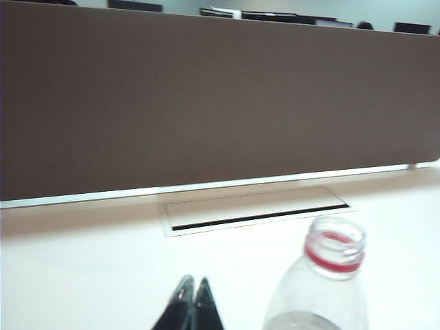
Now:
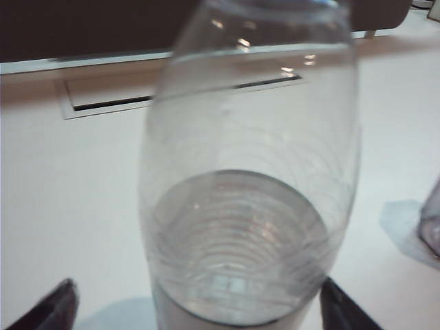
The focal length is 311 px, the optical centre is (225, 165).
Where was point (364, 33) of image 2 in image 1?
[407, 166]
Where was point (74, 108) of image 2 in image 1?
[173, 228]
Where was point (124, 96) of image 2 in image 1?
[207, 219]
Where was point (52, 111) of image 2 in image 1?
[158, 229]
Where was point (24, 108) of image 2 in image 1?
[138, 226]
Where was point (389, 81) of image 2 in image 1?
[429, 214]
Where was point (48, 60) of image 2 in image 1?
[151, 188]
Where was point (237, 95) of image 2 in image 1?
[295, 223]
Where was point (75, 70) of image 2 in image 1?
[171, 195]
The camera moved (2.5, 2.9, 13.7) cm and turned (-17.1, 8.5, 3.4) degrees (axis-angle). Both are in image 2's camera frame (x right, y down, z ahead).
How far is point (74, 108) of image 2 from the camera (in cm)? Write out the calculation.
Same point in image 1: (173, 228)
Lens distortion: small
Corrected for the turn = (173, 228) rotated by (17.1, -8.5, -3.4) degrees = (126, 139)
Shift in x = 126 - 74 = 52 px
Pixels from centre = 126 - 225 = -99 px
Depth = (focal length · move right - pixels from centre · move ahead) / shift = (311 · 2.5 - (-99) · 13.7) / 52 = (777.5 - (-1356.3)) / 52 = 2133.8 / 52 = 41.0 cm
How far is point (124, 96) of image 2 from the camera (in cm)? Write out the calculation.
Same point in image 1: (207, 219)
Lens distortion: small
Corrected for the turn = (207, 219) rotated by (17.1, -8.5, -3.4) degrees = (160, 128)
Shift in x = 160 - 124 = 36 px
Pixels from centre = 160 - 225 = -65 px
Depth = (focal length · move right - pixels from centre · move ahead) / shift = (311 · 2.5 - (-65) · 13.7) / 36 = (777.5 - (-890.5)) / 36 = 1668 / 36 = 46.3 cm
